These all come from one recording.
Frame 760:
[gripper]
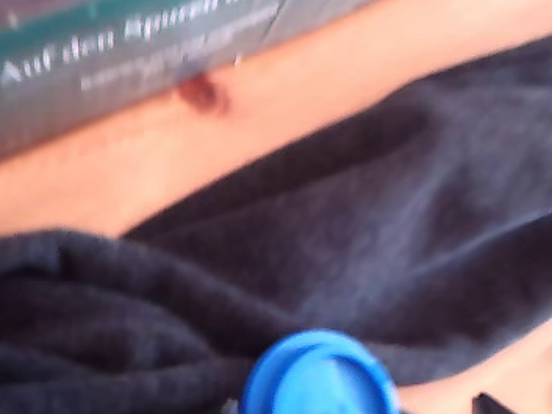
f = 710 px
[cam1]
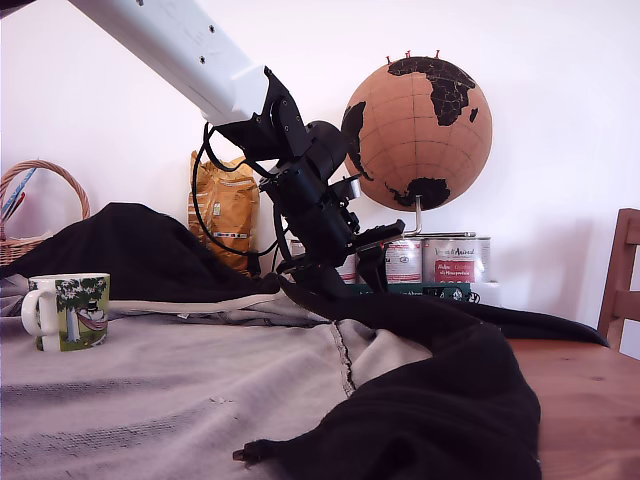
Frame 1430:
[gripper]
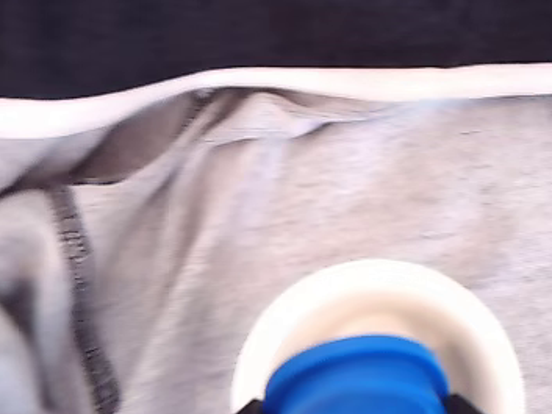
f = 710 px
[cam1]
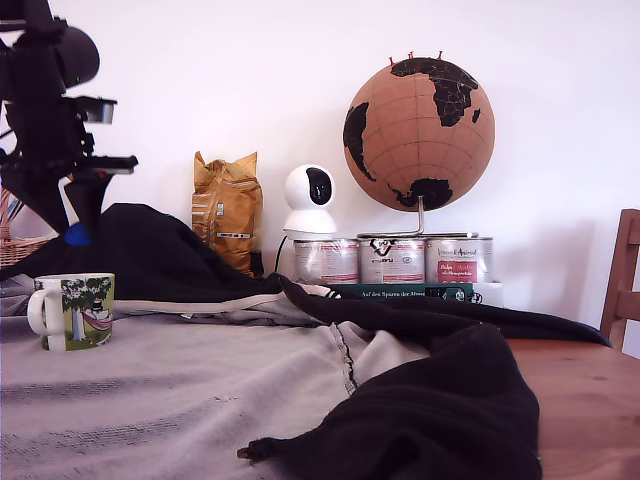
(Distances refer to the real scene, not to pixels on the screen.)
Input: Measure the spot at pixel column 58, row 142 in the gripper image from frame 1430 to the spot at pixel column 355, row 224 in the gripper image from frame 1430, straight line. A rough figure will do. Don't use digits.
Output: Eleven centimetres.
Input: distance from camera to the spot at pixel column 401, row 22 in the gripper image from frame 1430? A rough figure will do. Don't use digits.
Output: Twenty-five centimetres.
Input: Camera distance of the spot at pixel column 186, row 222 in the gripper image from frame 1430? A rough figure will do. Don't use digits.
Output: Twenty-eight centimetres.
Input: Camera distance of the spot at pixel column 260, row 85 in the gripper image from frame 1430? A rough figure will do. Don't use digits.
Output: Twenty-seven centimetres.
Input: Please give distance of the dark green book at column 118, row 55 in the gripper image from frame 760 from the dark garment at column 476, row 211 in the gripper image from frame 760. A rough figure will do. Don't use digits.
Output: Nine centimetres.
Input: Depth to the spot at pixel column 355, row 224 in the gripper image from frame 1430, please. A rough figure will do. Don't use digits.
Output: Twenty-eight centimetres.
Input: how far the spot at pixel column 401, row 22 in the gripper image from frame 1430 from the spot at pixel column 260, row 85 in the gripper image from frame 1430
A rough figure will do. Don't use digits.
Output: Six centimetres.
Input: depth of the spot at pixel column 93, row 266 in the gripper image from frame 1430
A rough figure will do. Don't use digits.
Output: Twenty-seven centimetres.
